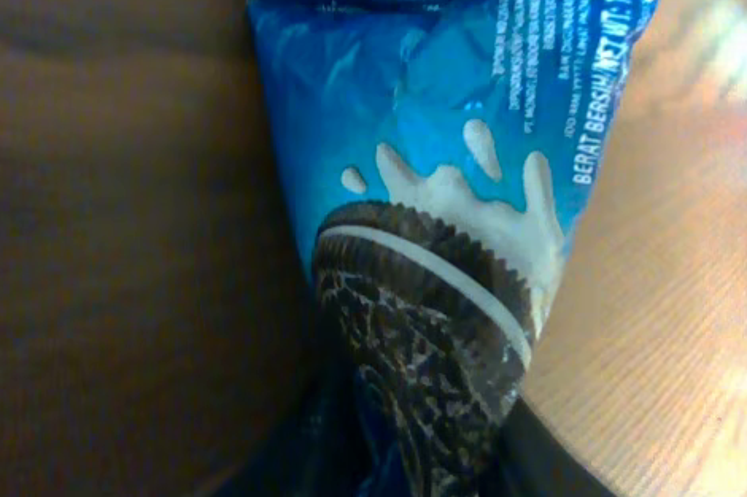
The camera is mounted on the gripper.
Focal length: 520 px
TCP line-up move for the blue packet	1 cm right, then 6 cm up
